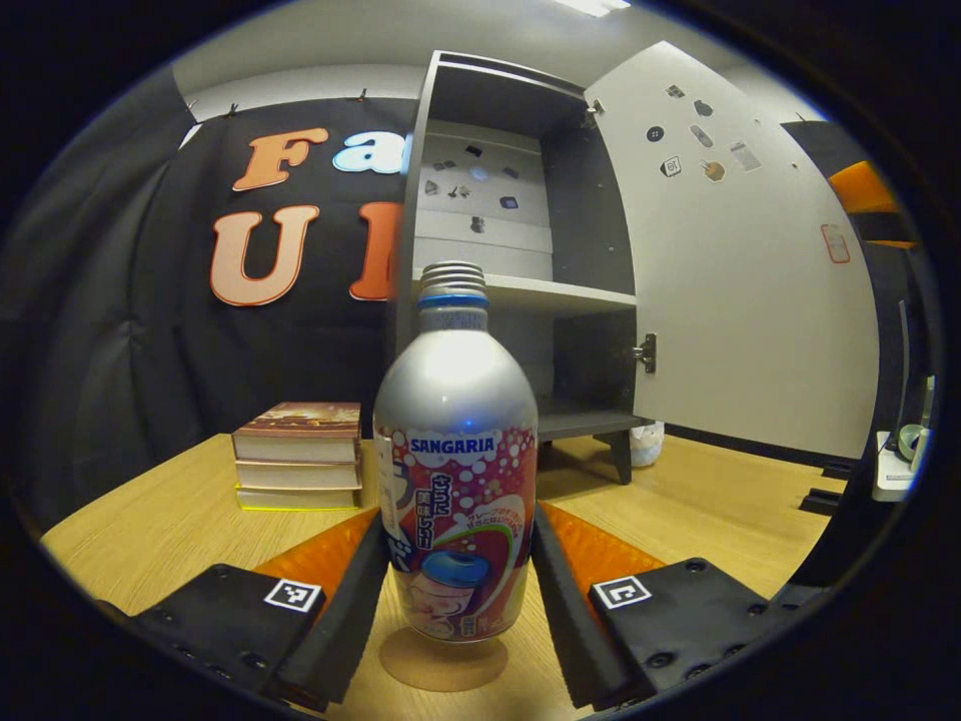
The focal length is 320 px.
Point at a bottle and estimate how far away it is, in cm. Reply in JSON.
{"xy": [455, 409], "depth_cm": 9.5}
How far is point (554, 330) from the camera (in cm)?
66.4
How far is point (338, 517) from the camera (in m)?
0.358
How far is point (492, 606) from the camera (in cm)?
9.7
